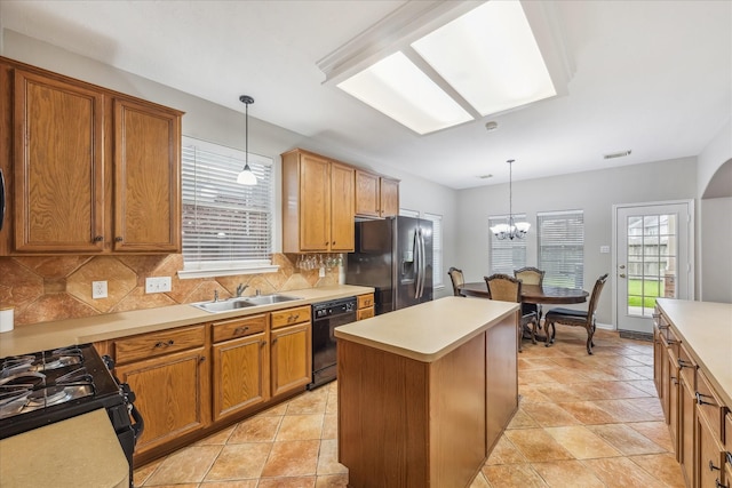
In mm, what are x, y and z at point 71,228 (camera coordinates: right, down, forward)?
(-1770, -96, 1833)

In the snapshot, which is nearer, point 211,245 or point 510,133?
point 211,245

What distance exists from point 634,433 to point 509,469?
1132 millimetres

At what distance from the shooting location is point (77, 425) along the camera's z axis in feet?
2.71

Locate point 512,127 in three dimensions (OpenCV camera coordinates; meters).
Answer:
(1.59, -1.26, 3.29)

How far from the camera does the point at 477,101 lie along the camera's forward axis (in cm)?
242

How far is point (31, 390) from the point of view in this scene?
1.05 meters

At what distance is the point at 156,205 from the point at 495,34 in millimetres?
2450

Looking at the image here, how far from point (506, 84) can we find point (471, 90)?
0.24 metres

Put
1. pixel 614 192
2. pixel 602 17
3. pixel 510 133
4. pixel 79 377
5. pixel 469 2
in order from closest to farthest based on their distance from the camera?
1. pixel 79 377
2. pixel 469 2
3. pixel 602 17
4. pixel 510 133
5. pixel 614 192

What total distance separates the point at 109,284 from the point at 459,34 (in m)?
2.84

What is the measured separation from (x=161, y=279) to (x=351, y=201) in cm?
208

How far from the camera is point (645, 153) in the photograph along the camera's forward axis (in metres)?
4.26

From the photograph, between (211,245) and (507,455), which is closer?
(507,455)

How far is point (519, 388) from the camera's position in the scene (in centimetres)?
294

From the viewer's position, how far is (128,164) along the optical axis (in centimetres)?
204

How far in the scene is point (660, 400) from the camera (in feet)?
8.45

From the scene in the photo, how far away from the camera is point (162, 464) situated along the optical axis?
193cm

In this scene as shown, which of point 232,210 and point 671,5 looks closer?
point 671,5

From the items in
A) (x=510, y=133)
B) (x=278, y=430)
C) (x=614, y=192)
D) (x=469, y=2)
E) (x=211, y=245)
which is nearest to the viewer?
(x=469, y=2)

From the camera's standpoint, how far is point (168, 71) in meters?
2.28

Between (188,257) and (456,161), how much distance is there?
149 inches

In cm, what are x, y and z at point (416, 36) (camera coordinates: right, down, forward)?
(28, -116, 169)
